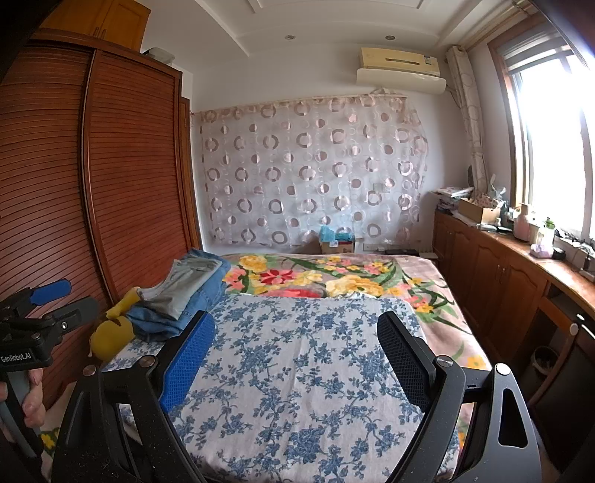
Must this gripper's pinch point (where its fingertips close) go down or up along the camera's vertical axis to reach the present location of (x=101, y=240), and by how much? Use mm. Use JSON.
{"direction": "up", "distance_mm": 101}

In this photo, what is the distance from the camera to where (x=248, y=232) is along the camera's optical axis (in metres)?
2.35

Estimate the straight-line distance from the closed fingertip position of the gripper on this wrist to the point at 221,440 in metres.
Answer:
0.29

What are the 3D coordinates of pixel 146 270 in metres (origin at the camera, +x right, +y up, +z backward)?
(-0.757, -0.075, -1.011)

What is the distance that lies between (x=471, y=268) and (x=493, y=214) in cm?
45.4

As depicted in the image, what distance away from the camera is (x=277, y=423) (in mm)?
291

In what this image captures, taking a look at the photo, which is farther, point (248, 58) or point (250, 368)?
point (248, 58)

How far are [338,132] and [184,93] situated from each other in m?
1.68

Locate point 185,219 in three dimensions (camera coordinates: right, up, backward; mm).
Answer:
(-703, 230, -1358)

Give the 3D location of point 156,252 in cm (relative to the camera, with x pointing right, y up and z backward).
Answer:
(-74.8, 1.7, -110.0)

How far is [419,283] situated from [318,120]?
1633mm

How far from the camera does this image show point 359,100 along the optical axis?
68.38 inches

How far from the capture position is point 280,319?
558 mm

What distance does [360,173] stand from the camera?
1990 millimetres

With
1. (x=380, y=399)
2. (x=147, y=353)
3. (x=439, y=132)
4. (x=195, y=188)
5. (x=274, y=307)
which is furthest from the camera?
(x=195, y=188)

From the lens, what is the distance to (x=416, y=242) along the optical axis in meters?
2.09

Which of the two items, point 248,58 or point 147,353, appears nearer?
point 147,353

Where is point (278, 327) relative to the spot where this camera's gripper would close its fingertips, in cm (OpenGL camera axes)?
(-4.1, -13.2, -40.2)

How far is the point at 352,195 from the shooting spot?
6.832 ft

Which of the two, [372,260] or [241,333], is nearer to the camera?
[241,333]

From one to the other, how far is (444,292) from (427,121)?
1671mm

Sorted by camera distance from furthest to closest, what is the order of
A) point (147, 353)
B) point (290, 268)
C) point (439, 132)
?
point (439, 132) > point (290, 268) > point (147, 353)

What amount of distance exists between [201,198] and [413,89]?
2.44 metres

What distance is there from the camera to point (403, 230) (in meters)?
2.07

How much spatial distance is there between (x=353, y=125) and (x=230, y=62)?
1488mm

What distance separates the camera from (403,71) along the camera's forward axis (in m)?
1.39

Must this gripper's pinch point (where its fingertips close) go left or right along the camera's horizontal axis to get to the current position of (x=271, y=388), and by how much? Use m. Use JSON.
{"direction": "left", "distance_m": 0.043}
